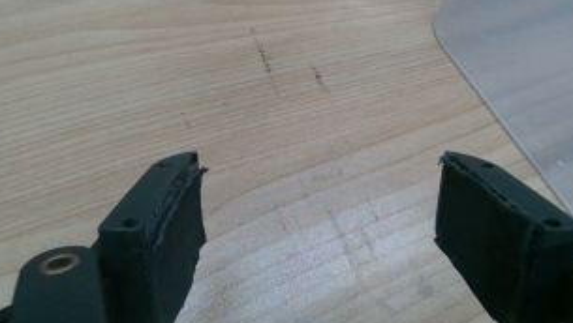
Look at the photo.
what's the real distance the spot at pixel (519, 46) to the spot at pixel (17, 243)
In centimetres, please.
20.7
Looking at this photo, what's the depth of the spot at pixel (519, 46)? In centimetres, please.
16.4
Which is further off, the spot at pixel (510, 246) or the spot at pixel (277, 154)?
spot at pixel (277, 154)
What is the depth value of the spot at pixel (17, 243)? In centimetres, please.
14.7
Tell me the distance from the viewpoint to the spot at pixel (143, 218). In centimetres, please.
7.1
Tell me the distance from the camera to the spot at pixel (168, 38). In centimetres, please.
19.7
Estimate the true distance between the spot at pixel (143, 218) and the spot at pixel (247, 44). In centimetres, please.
14.4
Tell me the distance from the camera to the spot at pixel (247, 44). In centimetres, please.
19.8
